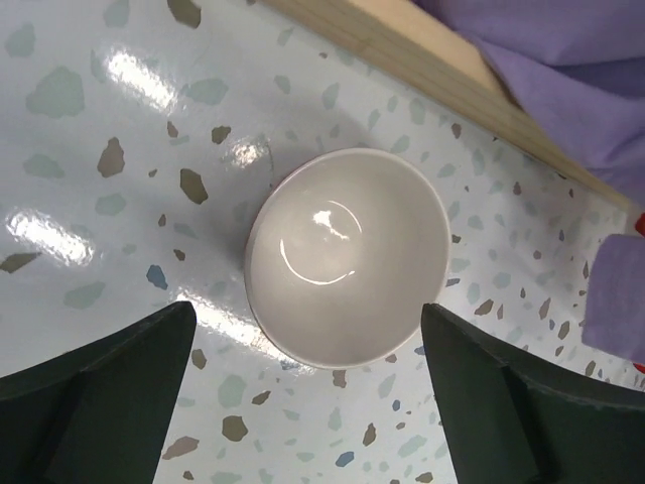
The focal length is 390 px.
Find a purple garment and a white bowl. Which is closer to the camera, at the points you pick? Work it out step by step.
Purple garment: at (615, 323), depth ≈ 19.9 cm
White bowl: at (348, 249), depth ≈ 26.7 cm
Depths: 19.9 < 26.7
Closer to the camera: purple garment
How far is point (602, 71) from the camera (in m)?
0.22
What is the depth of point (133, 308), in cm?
22.2
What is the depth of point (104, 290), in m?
0.21
